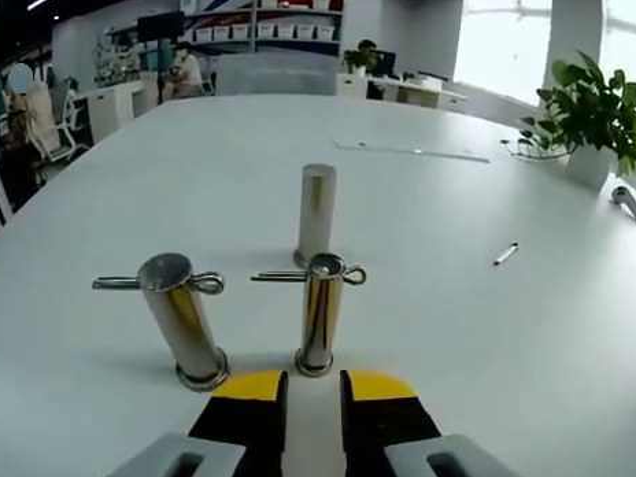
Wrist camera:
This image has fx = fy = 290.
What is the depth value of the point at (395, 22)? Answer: 4007 millimeters or so.
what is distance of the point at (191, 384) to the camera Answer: Approximately 111 millimeters.
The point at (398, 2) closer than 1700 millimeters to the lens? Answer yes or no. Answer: No.
